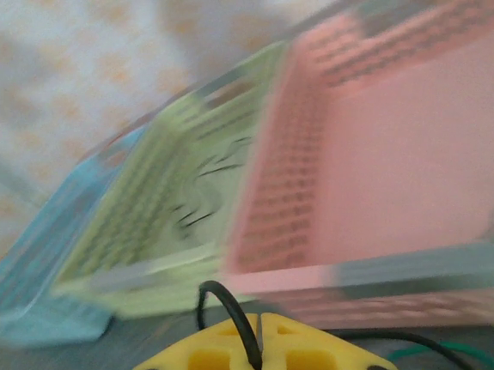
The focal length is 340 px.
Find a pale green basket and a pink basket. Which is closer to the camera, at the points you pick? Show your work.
Pale green basket: at (150, 244), depth ≈ 40.0 cm
Pink basket: at (395, 142), depth ≈ 28.5 cm
Depths: 28.5 < 40.0
Closer to the camera: pink basket
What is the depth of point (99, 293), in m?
0.259
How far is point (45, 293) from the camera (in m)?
0.309
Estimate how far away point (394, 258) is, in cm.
12.7
